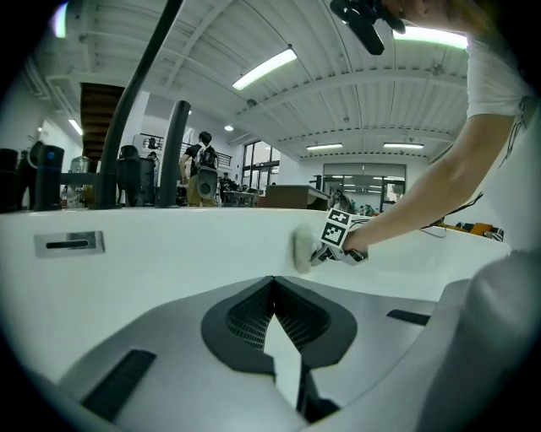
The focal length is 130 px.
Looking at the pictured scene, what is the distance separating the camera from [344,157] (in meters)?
4.563

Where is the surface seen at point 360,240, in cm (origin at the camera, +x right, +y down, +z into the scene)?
(22.2, 6.4, 28.6)

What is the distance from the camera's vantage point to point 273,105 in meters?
2.182

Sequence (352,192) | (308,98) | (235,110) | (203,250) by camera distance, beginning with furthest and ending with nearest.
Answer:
1. (352,192)
2. (235,110)
3. (308,98)
4. (203,250)

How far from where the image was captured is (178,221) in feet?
0.527

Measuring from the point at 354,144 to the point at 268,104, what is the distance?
326.7 centimetres

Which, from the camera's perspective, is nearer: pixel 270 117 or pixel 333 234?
pixel 333 234

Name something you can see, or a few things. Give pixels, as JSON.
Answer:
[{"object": "person", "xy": [200, 168]}]

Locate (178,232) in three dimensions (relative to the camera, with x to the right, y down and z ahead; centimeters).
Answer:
(-13.6, 2.4, 16.0)

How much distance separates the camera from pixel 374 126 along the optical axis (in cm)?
239.5

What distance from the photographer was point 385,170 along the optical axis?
12.762 ft

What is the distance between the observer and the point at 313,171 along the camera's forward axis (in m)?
5.223

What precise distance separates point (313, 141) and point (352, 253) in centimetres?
433.2

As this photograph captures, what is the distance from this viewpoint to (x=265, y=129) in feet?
11.516

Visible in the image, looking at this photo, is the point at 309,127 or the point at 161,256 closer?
the point at 161,256

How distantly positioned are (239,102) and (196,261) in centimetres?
348.4

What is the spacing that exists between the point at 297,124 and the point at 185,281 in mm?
4076

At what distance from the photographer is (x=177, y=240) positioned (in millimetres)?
159
